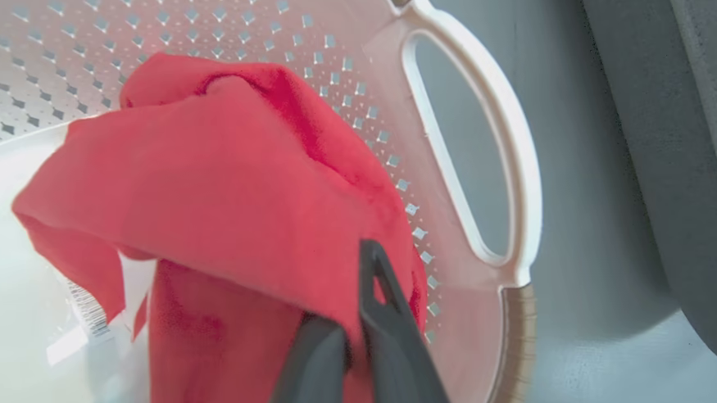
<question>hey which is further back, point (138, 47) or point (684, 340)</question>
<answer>point (684, 340)</answer>
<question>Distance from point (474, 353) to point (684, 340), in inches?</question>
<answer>15.9in</answer>
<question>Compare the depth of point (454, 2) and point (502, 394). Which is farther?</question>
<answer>point (454, 2)</answer>
